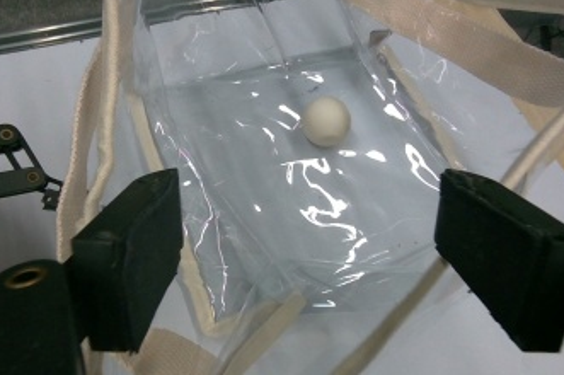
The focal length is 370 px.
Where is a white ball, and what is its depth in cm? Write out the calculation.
Pixel: (326, 116)
Opposite edges: (315, 144), (337, 100)
Span in pixels = √((337 − 315)² + (144 − 100)²) = 49 px
Actual span ≈ 4.4 cm
Distance = focal length × actual span / span in pixels = 370 × 4.4 / 49 = 33.2 cm
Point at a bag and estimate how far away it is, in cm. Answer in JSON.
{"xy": [310, 268], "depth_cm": 27.3}
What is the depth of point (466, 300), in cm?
27.8
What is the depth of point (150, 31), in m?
0.34
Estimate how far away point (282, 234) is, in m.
0.28
